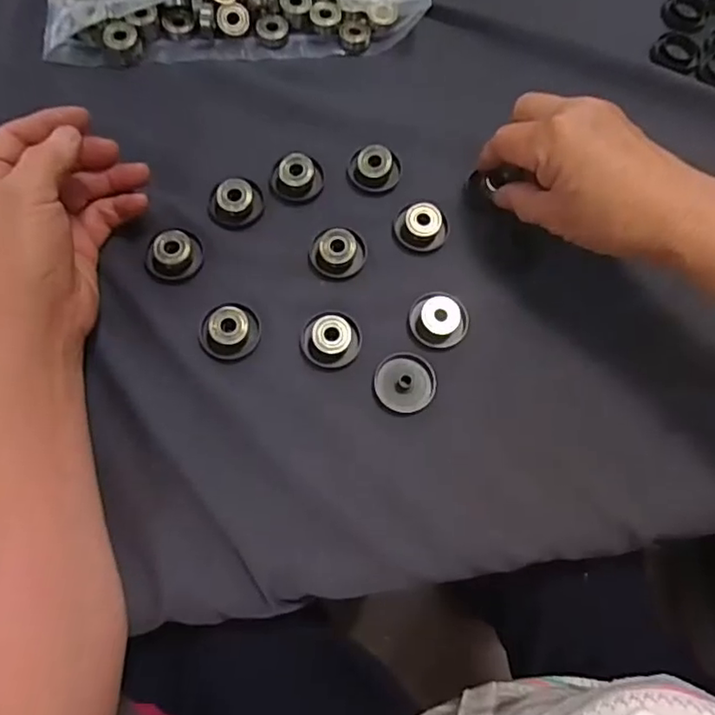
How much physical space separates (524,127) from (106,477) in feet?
0.918

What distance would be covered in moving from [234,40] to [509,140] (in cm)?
21.6

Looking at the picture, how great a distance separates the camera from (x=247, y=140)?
0.394 metres

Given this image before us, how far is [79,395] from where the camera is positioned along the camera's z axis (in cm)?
30.6

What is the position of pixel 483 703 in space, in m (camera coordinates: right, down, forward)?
(0.071, 0.195, 0.350)

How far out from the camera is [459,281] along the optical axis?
361 millimetres

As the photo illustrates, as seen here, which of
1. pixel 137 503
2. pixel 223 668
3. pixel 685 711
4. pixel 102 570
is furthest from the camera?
pixel 223 668

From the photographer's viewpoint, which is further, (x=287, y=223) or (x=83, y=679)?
(x=287, y=223)

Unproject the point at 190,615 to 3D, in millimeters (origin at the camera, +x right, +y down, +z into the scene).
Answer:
(-82, 126, 305)

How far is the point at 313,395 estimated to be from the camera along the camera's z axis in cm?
33.3

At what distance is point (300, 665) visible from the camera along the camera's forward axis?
1.229 ft

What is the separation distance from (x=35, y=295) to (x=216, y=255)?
4.20 inches

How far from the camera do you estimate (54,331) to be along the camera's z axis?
0.294 metres

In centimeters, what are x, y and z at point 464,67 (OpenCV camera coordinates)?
(7.5, -20.2, 41.7)

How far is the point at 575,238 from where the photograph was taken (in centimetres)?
31.9

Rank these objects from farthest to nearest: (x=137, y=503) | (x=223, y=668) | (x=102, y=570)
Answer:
1. (x=223, y=668)
2. (x=137, y=503)
3. (x=102, y=570)

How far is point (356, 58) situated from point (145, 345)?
0.243 meters

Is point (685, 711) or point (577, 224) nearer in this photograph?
point (685, 711)

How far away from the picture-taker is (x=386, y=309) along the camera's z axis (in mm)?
354

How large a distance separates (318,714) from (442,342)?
234mm

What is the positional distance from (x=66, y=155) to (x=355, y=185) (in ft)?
0.536

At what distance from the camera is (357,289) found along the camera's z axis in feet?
1.174
